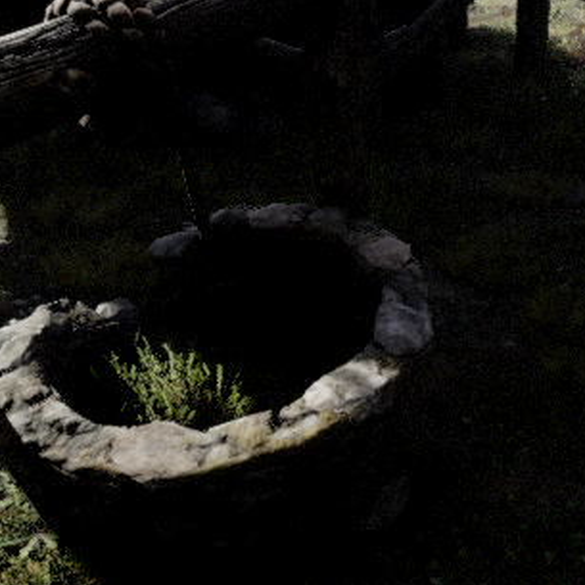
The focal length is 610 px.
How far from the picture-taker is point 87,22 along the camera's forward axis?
200 centimetres

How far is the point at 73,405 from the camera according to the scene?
3.05 m

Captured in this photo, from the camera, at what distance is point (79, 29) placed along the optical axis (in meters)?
2.02

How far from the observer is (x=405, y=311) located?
8.32 ft

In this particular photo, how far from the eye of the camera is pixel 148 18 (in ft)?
6.90

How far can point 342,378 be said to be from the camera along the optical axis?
7.31ft

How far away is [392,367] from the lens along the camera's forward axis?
2325 millimetres

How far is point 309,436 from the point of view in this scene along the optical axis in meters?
2.07

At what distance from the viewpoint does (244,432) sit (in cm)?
210
